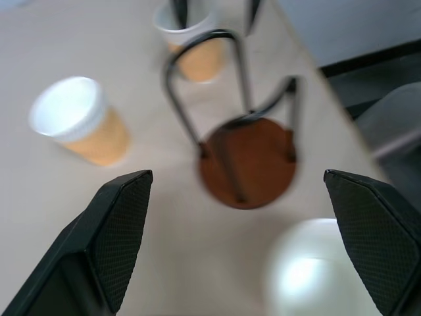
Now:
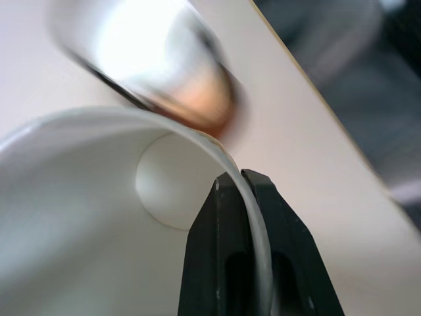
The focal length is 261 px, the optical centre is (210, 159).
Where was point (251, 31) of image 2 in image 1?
[317, 107]
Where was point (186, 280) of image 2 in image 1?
on the gripper
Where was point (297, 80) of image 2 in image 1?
[357, 162]
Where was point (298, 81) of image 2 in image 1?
[359, 163]
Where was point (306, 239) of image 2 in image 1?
on the gripper
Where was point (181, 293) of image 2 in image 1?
on the gripper
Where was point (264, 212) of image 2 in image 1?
on the gripper
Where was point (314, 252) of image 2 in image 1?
on the gripper
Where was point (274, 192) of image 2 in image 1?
on the gripper
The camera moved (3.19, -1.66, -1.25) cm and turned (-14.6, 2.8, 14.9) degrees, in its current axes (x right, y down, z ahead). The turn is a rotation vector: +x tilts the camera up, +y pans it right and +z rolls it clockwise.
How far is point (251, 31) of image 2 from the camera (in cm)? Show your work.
In image 1: (317, 107)
Lens distortion: small
With the camera's turn undone = (317, 107) rotated by (14.6, -2.8, -14.9) degrees = (285, 7)
Parallax in x = 285 - 251 = 34 px
Pixels from centre = 285 - 210 = 75 px
Depth = (focal length · move right - pixels from centre · move ahead) / parallax = (261 · 3.19 - 75 · (-1.25)) / 34 = (832.59 - (-93.75)) / 34 = 926.34 / 34 = 27.2 cm
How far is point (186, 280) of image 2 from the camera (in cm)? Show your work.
In image 1: it moves with the camera, so can't triangulate
Depth ≈ 5.6 cm
